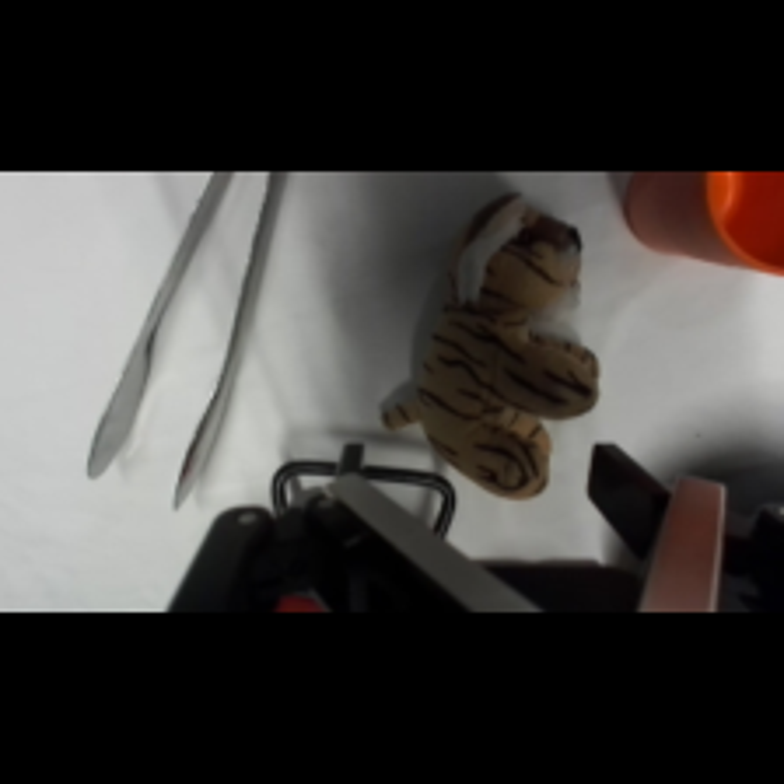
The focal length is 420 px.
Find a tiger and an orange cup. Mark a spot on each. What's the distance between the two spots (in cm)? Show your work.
Tiger: at (484, 386), depth ≈ 19.3 cm
Orange cup: at (736, 218), depth ≈ 21.8 cm
Offset across the image ≈ 16.1 cm
Depth offset = 21.8 − 19.3 = 2.5 cm
Straight-line distance = √(offset across the image² + depth offset²) = √(16.1² + 2.5²) = 16.3 cm
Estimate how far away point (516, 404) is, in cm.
18.4
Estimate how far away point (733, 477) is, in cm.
26.2
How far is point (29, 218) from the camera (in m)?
0.24
